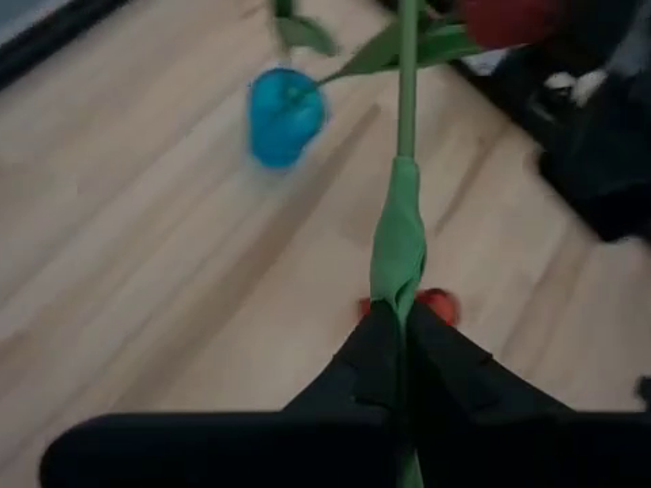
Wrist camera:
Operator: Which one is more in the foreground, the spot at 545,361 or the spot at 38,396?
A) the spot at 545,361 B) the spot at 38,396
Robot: B
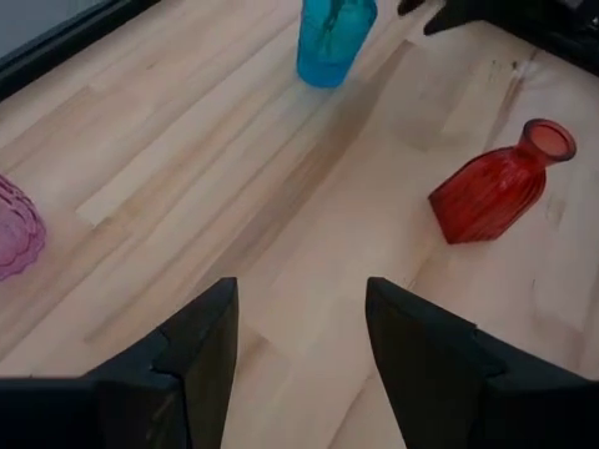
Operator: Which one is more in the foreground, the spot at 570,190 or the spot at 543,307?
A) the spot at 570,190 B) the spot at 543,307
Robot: B
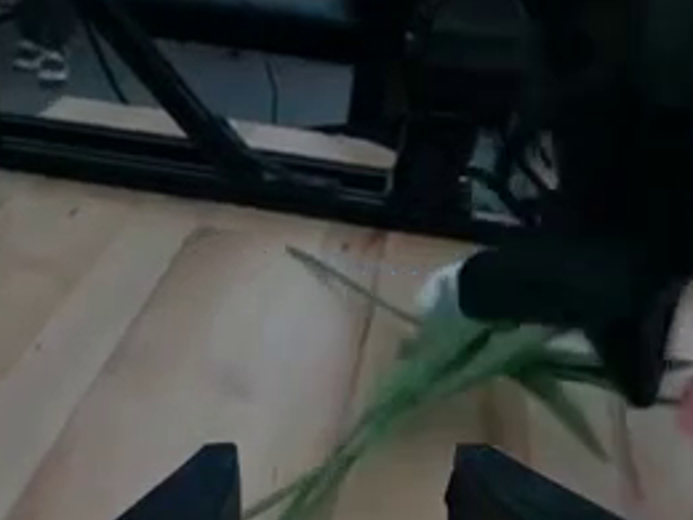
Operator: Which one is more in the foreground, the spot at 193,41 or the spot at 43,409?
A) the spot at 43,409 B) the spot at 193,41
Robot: A
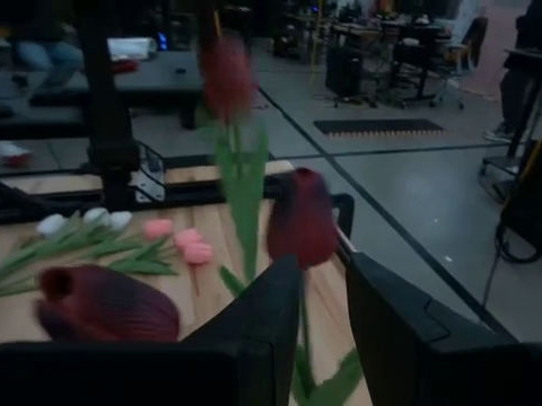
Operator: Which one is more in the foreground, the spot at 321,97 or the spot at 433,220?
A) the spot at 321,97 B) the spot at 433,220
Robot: B
